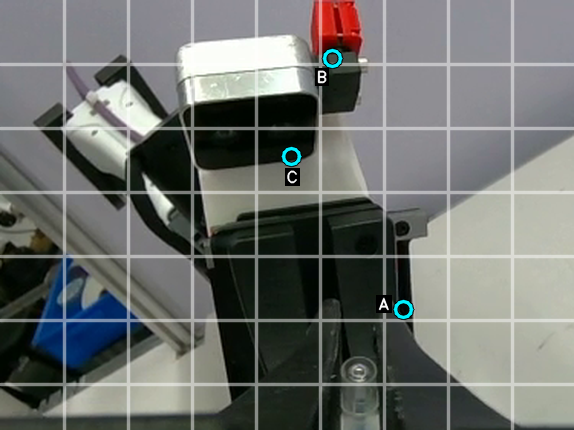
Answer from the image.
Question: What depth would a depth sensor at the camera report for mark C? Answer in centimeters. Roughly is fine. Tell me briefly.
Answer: That's 21cm.

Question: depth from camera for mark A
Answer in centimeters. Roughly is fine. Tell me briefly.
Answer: Mark A sits about 21cm away.

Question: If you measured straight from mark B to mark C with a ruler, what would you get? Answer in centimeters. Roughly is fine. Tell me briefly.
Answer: Close to 4cm.

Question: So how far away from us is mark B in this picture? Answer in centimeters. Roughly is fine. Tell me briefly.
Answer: 19cm or so.

